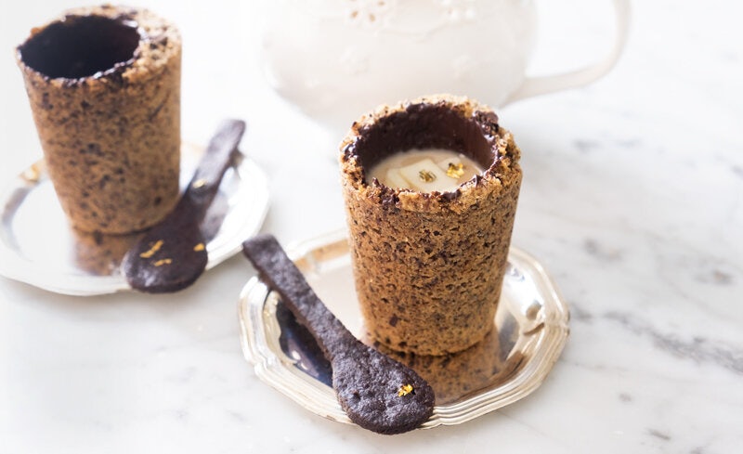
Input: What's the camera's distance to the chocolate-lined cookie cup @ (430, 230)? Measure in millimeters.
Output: Around 396 mm
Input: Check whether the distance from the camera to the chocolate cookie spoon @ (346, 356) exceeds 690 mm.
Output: No
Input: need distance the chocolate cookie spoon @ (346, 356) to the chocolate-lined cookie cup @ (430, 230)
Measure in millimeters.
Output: Around 52 mm
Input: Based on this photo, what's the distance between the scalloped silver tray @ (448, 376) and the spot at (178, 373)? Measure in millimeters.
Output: Around 84 mm
